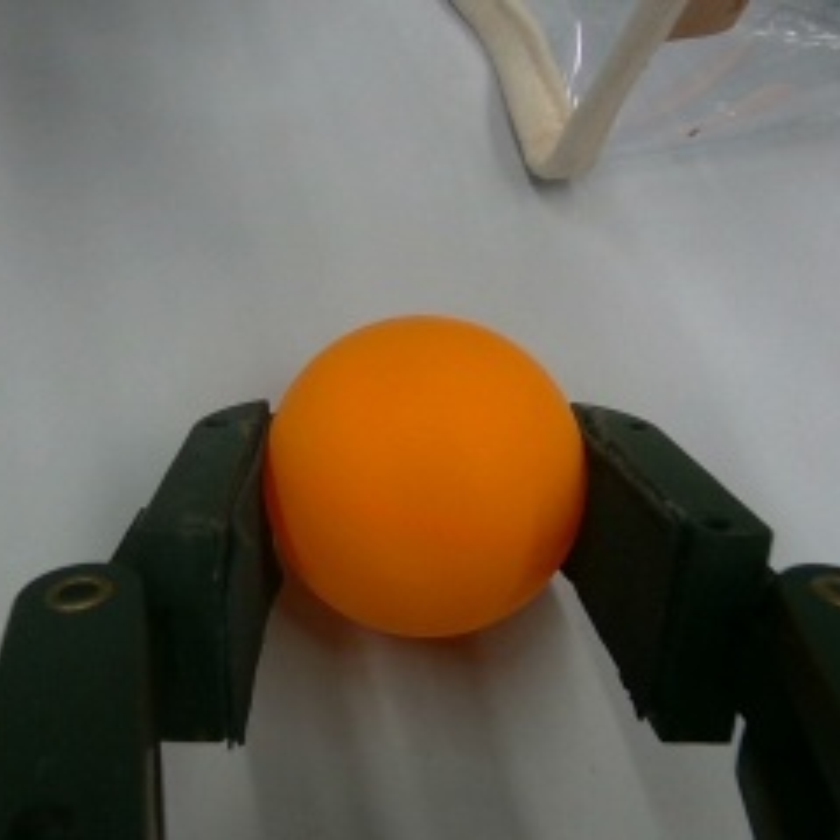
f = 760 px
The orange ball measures 1.3 inches across.
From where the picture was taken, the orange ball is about 2.8 inches away.
